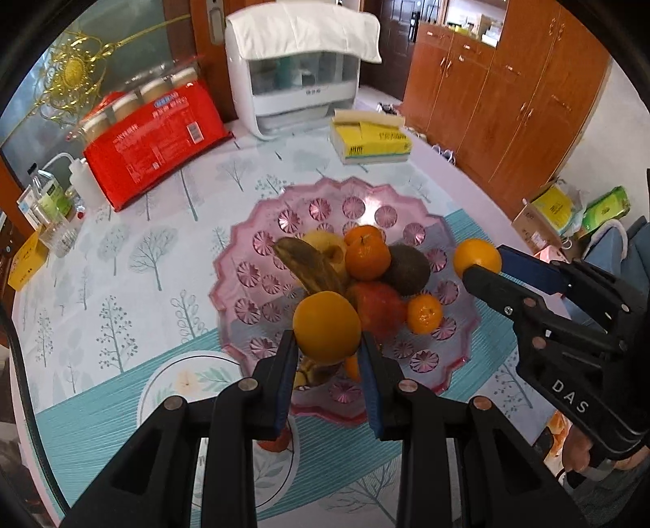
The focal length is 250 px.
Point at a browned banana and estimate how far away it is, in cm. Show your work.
Position in the image: (310, 263)
Edges: (298, 279), (324, 255)
Apparent size = sqrt((324 - 298)**2 + (279 - 255)**2) = 35 px
Physical size ~ 3.2 cm
Distance from the camera = focal length * physical size / apparent size = 250 * 3.2 / 35 = 22.9 cm
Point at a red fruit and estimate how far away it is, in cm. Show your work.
Position in the image: (380, 304)
Edges: (353, 284), (399, 329)
Apparent size = sqrt((399 - 353)**2 + (329 - 284)**2) = 64 px
Physical size ~ 6.2 cm
Distance from the camera = focal length * physical size / apparent size = 250 * 6.2 / 64 = 24.2 cm
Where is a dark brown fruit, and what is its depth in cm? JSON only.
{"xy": [408, 263], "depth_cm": 24.6}
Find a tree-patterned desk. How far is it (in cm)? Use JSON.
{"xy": [142, 252], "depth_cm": 31.9}
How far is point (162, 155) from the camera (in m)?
0.360
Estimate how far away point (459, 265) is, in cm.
14.0
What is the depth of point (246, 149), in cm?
44.2
